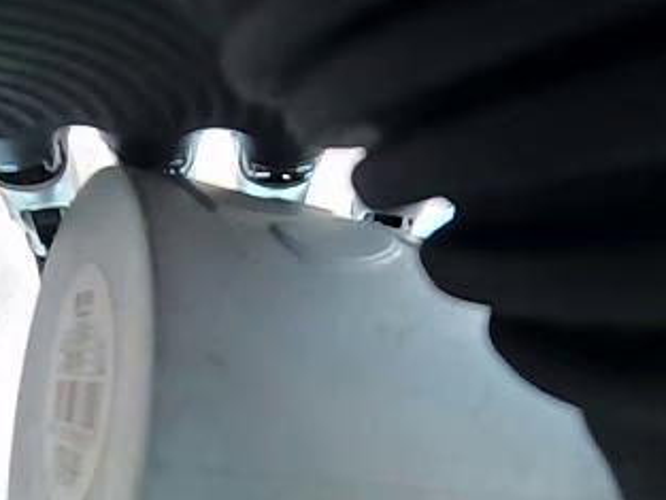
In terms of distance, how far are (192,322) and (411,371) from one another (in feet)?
0.111

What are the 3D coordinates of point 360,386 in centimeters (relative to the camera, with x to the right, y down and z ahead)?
(0.4, 2.0, 9.5)

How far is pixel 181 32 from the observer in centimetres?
7.5

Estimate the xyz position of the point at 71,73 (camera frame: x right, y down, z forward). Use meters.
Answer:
(-0.033, -0.022, 0.081)

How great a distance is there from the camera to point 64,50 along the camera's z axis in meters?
0.076

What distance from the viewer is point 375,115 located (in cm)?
6.5

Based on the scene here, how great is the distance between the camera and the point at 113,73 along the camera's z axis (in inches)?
3.22

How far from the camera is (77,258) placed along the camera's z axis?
0.341 ft

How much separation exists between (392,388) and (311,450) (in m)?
0.015

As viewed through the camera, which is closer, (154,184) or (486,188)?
(486,188)

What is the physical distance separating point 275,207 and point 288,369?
31 millimetres

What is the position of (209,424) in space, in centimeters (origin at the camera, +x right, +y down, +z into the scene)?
(-1.7, 2.4, 8.5)

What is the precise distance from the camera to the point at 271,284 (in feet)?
0.323

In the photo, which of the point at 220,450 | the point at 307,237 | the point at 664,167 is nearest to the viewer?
the point at 664,167

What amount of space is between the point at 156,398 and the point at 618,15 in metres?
0.065

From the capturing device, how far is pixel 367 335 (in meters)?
0.100

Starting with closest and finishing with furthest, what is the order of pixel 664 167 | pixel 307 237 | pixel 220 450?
pixel 664 167
pixel 220 450
pixel 307 237

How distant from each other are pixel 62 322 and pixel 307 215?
0.154ft

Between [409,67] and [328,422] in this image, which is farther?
[328,422]

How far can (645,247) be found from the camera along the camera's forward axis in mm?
61

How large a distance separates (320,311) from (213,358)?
0.75 inches

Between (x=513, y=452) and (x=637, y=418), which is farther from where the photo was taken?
(x=513, y=452)

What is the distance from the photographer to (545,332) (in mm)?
71
